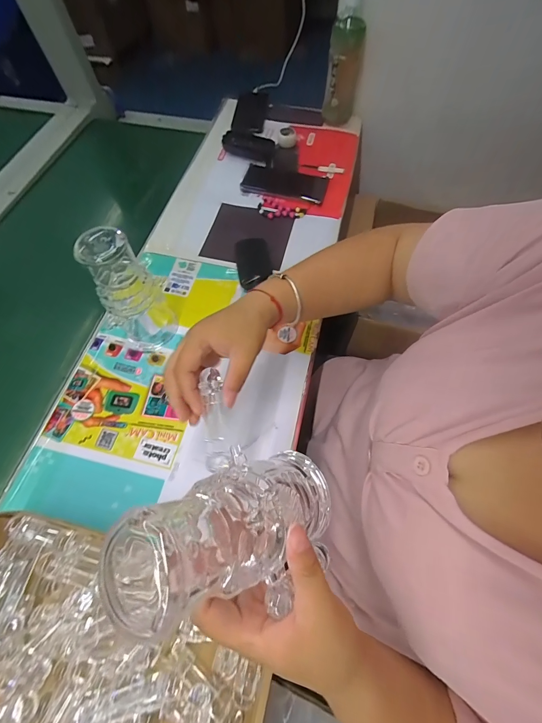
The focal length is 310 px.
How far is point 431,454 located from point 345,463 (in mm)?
186

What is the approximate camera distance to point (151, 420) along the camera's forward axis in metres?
0.427

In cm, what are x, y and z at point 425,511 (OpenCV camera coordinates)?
(12.3, 11.9, 24.9)

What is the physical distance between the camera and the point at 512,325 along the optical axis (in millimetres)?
231

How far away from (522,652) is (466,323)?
21.9 centimetres

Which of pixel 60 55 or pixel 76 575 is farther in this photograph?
pixel 60 55

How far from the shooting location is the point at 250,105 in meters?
0.752

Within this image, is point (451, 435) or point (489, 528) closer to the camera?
point (489, 528)

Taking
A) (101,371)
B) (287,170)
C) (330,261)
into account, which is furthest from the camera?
(287,170)

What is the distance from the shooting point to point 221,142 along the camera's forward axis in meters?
0.655

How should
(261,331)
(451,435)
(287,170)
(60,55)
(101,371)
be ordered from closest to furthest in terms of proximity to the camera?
1. (451,435)
2. (261,331)
3. (101,371)
4. (287,170)
5. (60,55)

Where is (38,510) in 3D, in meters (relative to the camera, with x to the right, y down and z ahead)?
(-0.276, 0.177, 0.378)

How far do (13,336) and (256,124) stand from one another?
887 mm

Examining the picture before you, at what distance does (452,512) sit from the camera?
23.4cm

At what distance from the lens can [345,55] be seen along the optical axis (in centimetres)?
59.7

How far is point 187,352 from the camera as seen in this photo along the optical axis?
0.287m

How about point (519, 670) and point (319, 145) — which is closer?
point (519, 670)

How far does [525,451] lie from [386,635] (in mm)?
343

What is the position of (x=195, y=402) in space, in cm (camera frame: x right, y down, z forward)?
(-7.0, 3.8, 29.0)

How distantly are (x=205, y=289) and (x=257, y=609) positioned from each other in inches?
17.18

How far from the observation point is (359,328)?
2.063 ft

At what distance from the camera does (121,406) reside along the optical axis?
0.435 meters

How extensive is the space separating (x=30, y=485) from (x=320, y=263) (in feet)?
1.459
